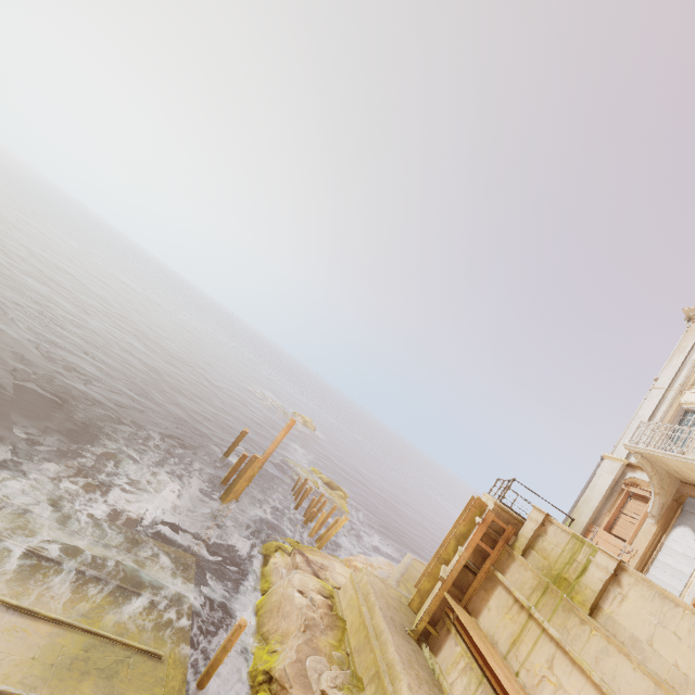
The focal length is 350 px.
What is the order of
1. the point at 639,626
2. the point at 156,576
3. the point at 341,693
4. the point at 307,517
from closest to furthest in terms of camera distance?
the point at 639,626, the point at 341,693, the point at 156,576, the point at 307,517

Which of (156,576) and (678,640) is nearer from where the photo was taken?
(678,640)

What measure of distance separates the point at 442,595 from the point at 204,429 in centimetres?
2163

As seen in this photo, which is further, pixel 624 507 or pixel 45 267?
pixel 45 267

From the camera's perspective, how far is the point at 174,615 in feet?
32.8

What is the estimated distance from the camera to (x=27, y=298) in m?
27.9

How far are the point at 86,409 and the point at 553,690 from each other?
21934 millimetres

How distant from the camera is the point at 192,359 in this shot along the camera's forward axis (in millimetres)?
48188

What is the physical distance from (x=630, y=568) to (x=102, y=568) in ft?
45.3

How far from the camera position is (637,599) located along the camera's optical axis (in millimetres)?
7801

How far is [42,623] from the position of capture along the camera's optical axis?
7.62m

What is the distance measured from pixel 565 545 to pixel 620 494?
23.8 feet

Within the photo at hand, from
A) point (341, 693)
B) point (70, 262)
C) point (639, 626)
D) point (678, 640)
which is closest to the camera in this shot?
point (678, 640)

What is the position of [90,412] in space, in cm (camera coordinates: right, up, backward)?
(-1379, -347, -1866)

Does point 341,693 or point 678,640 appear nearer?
point 678,640

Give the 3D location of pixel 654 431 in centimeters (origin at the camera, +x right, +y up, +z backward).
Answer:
(1129, -310, -1279)

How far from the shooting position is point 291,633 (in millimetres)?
10945

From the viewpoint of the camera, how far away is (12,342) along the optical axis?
19.9 m

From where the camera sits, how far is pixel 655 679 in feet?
22.1

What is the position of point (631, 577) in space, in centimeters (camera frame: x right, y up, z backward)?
(666, -539, -815)

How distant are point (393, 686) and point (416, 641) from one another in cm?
224

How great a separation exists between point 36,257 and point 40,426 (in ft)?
128

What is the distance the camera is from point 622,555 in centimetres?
1288
